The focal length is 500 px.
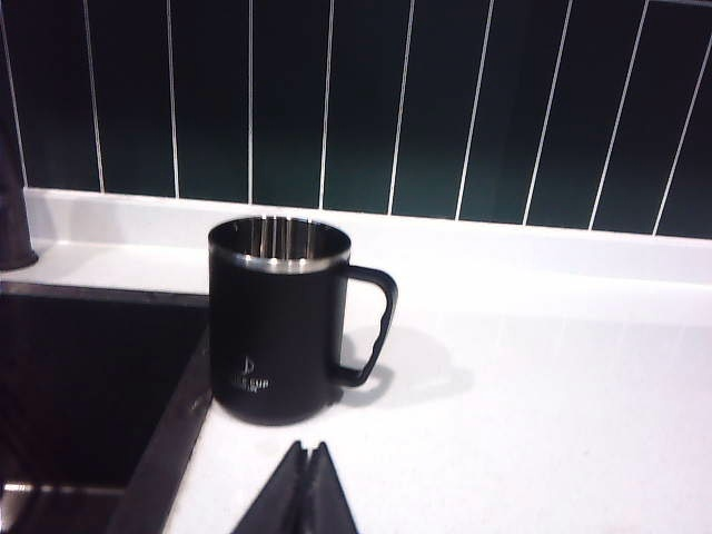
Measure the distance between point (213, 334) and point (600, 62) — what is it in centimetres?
46.1

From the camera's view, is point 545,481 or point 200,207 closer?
point 545,481

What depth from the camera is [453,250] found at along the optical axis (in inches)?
22.49

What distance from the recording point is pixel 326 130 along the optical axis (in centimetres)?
52.8

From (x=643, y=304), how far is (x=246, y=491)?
0.46 metres

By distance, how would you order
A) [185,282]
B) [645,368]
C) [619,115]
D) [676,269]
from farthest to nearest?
[676,269], [619,115], [185,282], [645,368]

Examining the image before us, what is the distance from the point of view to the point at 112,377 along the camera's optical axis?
1.477 ft

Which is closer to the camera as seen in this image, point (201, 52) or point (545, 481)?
point (545, 481)

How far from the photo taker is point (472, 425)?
328mm

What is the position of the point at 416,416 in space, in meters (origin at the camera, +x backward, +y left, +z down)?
(-0.331, -0.035, 0.099)

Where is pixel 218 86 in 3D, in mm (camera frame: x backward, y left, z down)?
(-508, 144, -179)

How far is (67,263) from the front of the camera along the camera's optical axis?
500mm

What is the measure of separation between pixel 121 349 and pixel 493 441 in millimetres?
319

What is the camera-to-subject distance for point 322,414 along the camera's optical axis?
325mm

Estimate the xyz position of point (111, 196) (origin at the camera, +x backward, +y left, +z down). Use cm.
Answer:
(-54.3, 26.8, -7.4)

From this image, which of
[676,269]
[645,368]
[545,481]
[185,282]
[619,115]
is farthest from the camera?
[676,269]

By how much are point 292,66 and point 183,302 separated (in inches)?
9.98

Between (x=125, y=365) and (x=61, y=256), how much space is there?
151mm

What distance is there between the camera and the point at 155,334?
43.8 cm

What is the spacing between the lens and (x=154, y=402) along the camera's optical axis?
1.506ft

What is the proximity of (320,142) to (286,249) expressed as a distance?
8.88 inches

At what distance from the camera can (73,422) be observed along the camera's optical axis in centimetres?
46.3

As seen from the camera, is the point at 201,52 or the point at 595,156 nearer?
the point at 201,52
